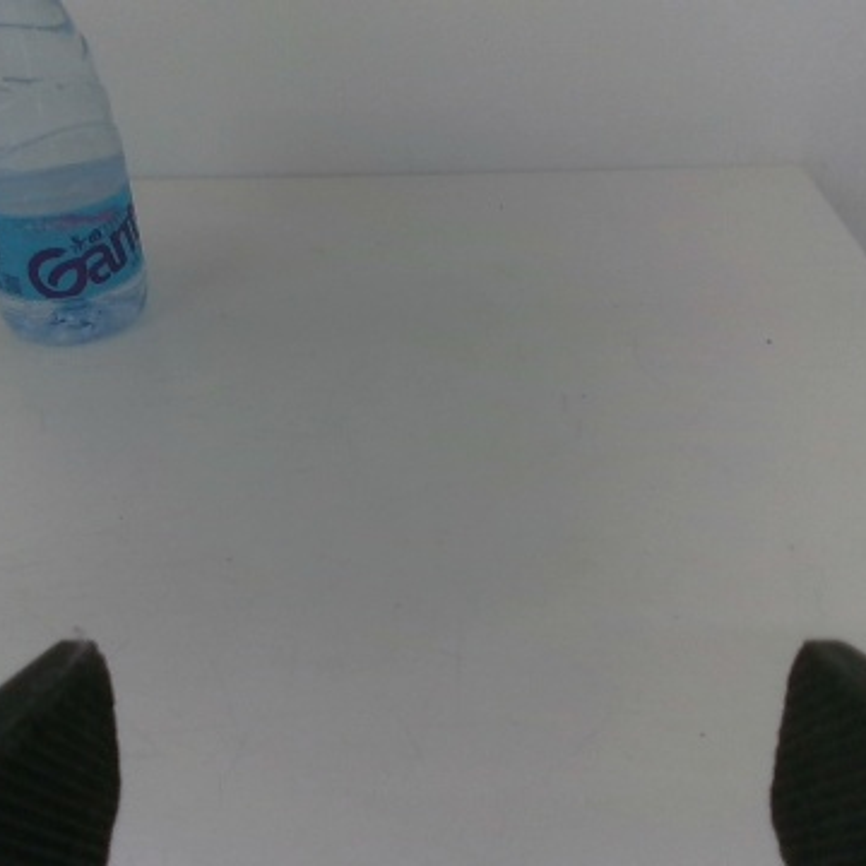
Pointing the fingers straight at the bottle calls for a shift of 15 cm to the left and 3 cm up.
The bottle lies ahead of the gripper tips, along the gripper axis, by 34 cm.
